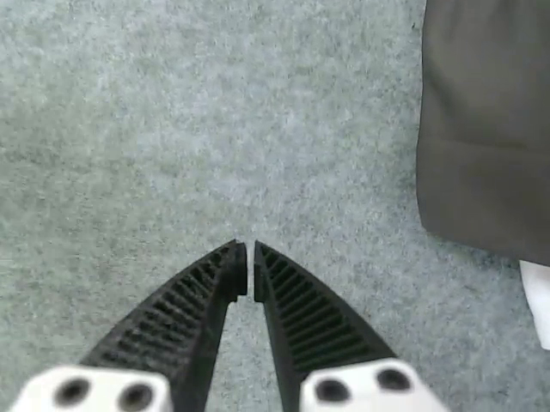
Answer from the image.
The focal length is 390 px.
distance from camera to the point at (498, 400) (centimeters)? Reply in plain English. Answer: The distance between the lens and the point at (498, 400) is 20.2 cm.
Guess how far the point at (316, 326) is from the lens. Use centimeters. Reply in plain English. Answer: In camera coordinates, the point at (316, 326) has a depth of 9.3 cm.
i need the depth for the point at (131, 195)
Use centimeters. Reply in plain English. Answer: The z-distance from the camera to the point at (131, 195) is 21.8 cm.
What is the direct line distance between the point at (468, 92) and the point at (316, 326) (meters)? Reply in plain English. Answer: In the real scene, the point at (468, 92) and the point at (316, 326) are separated by 0.137 m, point to point.
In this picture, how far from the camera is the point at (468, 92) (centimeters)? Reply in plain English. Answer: Measured from the camera, the point at (468, 92) is 17.5 cm away.
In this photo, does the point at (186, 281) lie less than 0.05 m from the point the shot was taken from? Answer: Nope.
